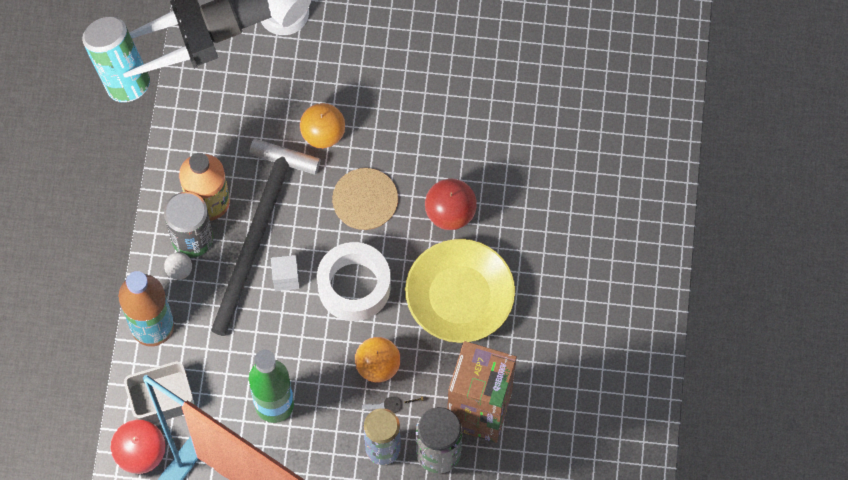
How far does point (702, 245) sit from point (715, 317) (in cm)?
14.7

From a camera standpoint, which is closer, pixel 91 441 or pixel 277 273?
pixel 277 273

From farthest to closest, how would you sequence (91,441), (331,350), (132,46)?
1. (91,441)
2. (331,350)
3. (132,46)

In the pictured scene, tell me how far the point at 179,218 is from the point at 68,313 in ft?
3.06

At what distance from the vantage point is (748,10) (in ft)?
14.89

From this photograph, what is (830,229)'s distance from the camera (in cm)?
437.9

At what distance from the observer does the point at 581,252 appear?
140.22 inches

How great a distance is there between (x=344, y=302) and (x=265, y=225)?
0.19m

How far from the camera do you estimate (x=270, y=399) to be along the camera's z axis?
3345 mm

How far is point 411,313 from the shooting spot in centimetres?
350.1

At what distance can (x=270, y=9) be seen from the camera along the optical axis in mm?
3308

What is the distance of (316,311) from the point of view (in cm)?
352.7

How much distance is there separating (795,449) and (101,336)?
1.32 meters

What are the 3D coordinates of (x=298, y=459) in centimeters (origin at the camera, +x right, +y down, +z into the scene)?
(-19.0, 33.2, 344.6)

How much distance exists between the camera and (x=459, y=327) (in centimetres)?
351.1

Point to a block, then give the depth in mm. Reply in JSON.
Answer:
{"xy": [285, 273], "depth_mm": 3492}

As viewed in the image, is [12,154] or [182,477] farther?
[12,154]

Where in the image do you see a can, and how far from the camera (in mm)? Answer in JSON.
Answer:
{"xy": [115, 58], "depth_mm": 3273}

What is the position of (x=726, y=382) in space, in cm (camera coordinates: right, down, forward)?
(56.8, 26.8, 427.3)
